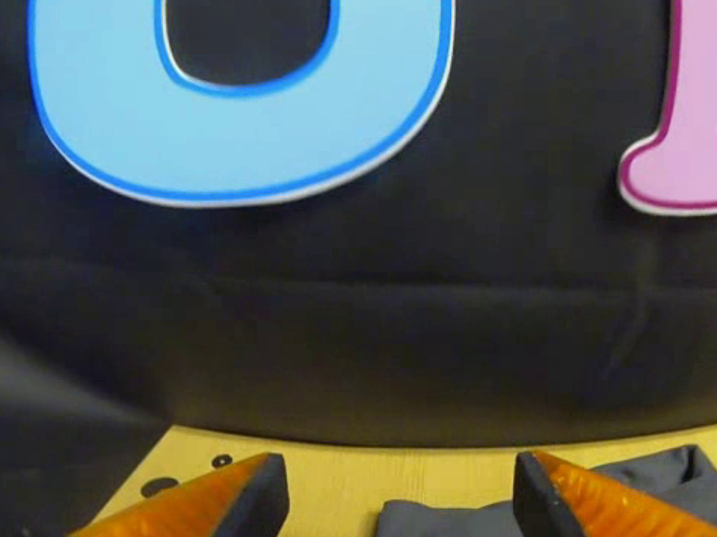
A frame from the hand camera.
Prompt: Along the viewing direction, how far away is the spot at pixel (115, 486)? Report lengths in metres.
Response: That's 0.435 m.

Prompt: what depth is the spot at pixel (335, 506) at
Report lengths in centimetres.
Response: It's 40.9 cm away.

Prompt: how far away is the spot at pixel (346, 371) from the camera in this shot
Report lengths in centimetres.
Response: It's roughly 38.7 cm from the lens.

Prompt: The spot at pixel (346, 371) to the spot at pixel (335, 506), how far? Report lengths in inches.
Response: I'd say 6.4 in.

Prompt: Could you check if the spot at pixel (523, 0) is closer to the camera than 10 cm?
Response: No.

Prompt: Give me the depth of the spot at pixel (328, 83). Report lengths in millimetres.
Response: 262 mm or so.

